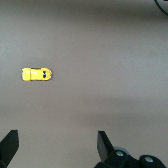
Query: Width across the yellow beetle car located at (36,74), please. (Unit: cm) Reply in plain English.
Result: 4.3 cm wide.
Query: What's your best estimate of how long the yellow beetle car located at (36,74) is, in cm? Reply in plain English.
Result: 11.0 cm.
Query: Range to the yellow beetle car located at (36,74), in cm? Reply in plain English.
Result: 49.1 cm.
